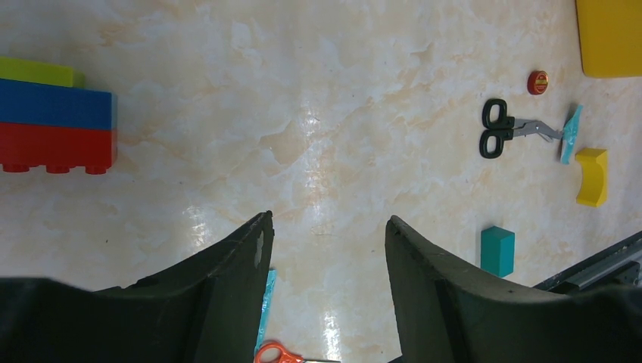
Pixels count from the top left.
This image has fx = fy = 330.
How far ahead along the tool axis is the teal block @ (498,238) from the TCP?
Something like 10.0 cm.
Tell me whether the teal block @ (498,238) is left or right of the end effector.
Going by the photo, right.
